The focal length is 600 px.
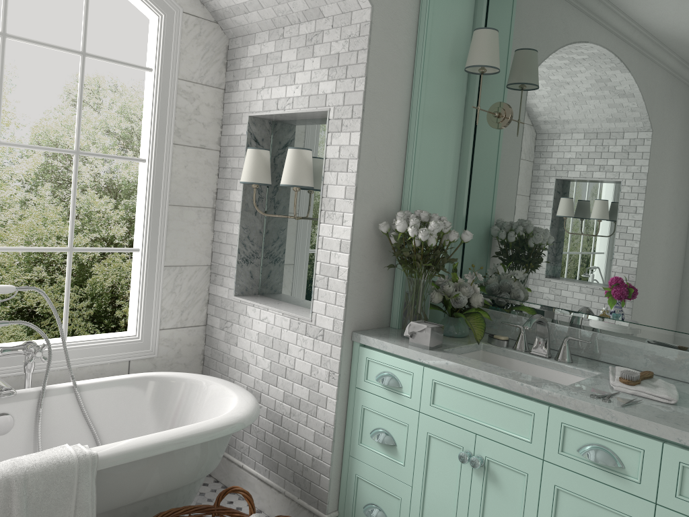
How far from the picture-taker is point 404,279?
318cm

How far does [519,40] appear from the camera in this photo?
320cm

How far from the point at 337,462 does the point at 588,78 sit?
2.29 m

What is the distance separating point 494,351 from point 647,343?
27.3 inches

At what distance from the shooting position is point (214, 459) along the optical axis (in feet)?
9.07

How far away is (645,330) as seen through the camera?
2.70 m

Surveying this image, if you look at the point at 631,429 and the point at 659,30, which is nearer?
the point at 631,429

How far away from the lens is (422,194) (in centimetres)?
322

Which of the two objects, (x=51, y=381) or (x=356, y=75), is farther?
(x=51, y=381)

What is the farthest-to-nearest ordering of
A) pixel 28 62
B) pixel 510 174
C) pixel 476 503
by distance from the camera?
pixel 28 62 → pixel 510 174 → pixel 476 503

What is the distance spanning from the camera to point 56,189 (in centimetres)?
796

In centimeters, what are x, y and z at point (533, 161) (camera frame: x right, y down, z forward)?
(99, -38, 313)

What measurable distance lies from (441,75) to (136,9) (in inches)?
264

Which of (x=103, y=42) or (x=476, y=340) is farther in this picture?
(x=103, y=42)

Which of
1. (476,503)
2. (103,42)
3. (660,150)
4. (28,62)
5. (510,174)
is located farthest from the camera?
(103,42)

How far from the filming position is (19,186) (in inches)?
300

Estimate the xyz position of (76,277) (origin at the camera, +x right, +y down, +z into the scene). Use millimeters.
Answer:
(-3712, 613, 8253)

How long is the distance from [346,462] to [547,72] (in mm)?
2252

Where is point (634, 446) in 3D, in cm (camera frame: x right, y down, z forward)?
(101, 74, 207)

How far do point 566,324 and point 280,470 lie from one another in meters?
1.71

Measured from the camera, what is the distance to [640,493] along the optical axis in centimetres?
204

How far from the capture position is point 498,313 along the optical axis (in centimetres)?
323

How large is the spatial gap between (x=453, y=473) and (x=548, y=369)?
26.1 inches
